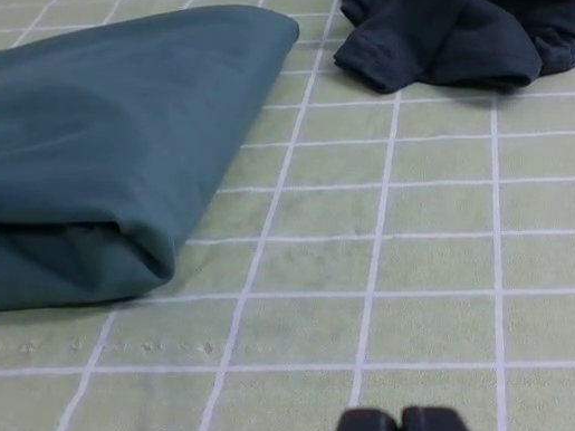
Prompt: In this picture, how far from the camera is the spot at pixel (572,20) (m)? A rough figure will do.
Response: Around 0.53 m.

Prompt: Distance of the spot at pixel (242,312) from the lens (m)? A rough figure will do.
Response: Around 0.38 m.

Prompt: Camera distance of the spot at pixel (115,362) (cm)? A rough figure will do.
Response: Around 37 cm.

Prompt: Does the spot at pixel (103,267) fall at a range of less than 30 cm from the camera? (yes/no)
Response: No.

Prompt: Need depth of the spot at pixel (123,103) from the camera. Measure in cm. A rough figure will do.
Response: Around 43 cm.

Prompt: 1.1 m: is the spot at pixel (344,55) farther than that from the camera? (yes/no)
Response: No.

